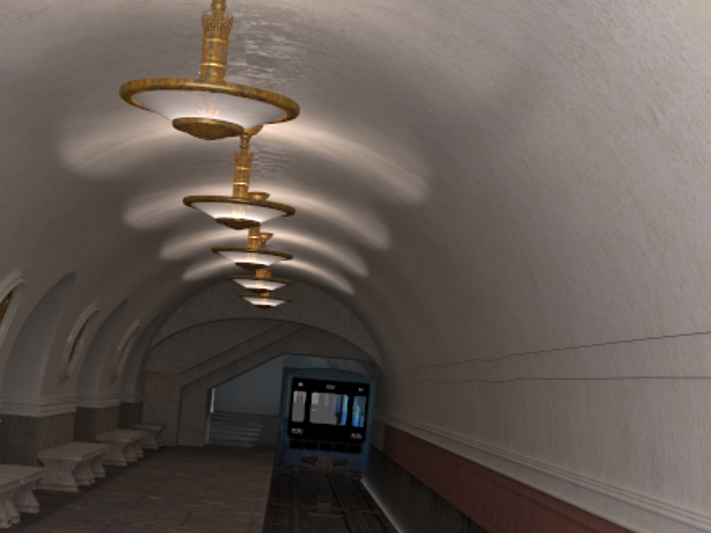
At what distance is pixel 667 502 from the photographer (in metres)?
8.37

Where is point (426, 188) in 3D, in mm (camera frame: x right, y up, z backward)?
(625, 681, -12772)

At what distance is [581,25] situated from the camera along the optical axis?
6.59 metres

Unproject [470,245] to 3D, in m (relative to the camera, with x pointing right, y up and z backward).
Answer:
(1.05, 0.19, -13.20)

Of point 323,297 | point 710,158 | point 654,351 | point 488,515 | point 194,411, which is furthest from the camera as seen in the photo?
point 194,411

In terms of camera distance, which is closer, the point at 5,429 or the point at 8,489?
the point at 8,489

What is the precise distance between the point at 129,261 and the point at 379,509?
13751mm

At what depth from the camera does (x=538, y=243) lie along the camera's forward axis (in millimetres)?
10547

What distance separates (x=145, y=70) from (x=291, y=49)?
131 centimetres

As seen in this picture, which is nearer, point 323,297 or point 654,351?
point 654,351

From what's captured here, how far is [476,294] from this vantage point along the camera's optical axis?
47.7 feet

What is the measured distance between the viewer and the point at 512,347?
13.7 metres

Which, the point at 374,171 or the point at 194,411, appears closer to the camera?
the point at 374,171

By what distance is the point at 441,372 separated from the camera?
20517mm

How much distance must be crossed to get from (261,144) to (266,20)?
4.91 meters

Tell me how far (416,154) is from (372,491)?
84.7 ft

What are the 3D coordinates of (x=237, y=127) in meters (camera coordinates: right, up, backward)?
(-0.65, 0.76, -8.09)

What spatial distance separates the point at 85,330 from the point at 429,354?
513 cm

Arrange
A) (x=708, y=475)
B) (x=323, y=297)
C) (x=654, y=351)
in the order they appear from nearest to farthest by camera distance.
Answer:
(x=708, y=475) → (x=654, y=351) → (x=323, y=297)

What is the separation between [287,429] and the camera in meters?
34.9

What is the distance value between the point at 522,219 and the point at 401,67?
1757 mm

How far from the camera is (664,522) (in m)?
8.44

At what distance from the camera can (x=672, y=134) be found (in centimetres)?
661
